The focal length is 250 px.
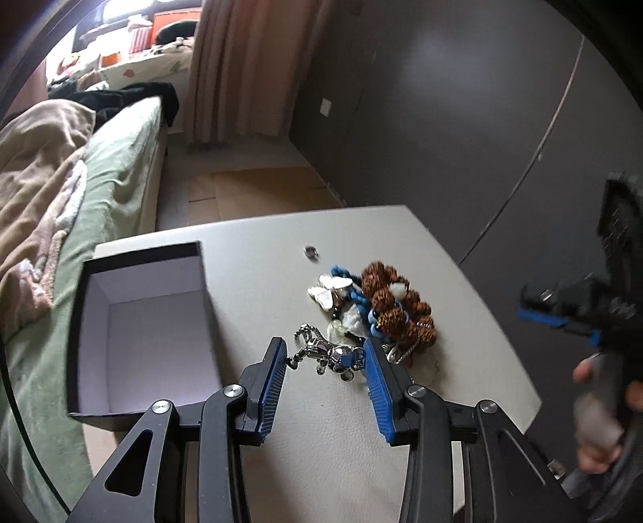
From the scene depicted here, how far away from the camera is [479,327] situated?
238 mm

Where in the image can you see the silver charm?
(336, 356)

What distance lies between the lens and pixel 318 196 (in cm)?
114.2

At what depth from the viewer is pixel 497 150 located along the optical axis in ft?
1.528

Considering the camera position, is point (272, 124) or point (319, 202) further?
point (272, 124)

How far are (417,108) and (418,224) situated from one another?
1.867 feet

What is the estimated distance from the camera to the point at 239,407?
6.5 cm

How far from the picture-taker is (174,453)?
45mm

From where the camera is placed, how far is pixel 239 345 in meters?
0.176

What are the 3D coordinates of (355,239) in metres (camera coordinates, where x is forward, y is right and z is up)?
(0.290, 0.039, 0.026)

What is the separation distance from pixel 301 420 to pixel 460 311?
0.690 feet

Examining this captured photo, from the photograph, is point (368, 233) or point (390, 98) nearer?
point (368, 233)

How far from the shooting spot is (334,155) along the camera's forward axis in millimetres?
1125

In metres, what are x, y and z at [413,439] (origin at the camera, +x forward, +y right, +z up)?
(0.057, 0.028, -0.053)

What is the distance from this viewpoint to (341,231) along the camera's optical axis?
0.967ft

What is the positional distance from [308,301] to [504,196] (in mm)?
572

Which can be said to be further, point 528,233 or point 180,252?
point 528,233

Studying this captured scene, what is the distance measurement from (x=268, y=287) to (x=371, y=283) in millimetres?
90
